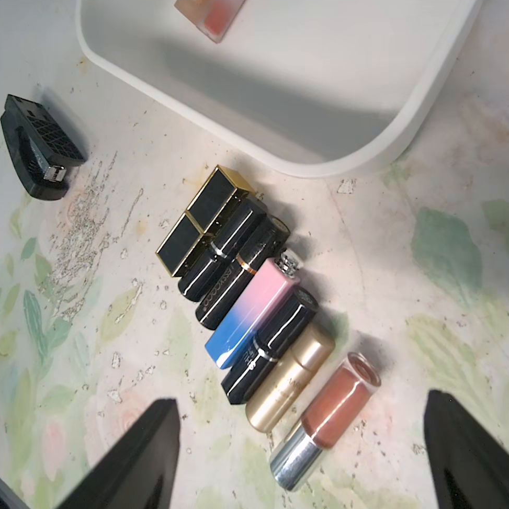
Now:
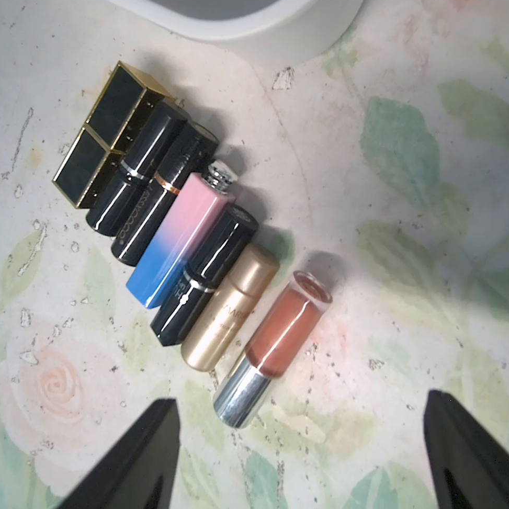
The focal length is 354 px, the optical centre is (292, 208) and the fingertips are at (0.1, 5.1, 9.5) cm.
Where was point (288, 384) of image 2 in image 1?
[337, 456]
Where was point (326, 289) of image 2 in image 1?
[376, 371]
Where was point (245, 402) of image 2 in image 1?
[298, 467]
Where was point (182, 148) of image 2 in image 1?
[261, 237]
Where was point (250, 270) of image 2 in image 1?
[310, 347]
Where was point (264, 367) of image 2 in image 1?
[317, 437]
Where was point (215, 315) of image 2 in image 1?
[277, 383]
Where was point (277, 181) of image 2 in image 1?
[337, 270]
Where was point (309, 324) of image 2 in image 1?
[359, 403]
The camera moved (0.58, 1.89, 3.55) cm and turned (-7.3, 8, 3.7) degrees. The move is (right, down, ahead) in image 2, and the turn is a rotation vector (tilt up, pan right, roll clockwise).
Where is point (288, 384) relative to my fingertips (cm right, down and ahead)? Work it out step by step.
Same point in image 1: (337, 456)
Lens distortion: small, but non-square pixels can throw off triangulation
Depth ~ 18.1 cm
Right of the camera ~ -0.2 cm
Down from the camera ~ 8.4 cm
From the fingertips = (right, down, depth) - fingertips = (-0.2, 8.4, 18.1) - (0.1, 5.1, 9.5) = (-0.3, 3.3, 8.6) cm
Between the fingers? no
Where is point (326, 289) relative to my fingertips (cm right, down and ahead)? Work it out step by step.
Same point in image 1: (376, 371)
Lens distortion: small, but non-square pixels can throw off triangulation
Depth ~ 17.3 cm
Right of the camera ~ 1.7 cm
Down from the camera ~ 3.7 cm
From the fingertips = (right, down, depth) - fingertips = (1.7, 3.7, 17.3) - (0.1, 5.1, 9.5) = (1.6, -1.4, 7.8) cm
Between the fingers? no
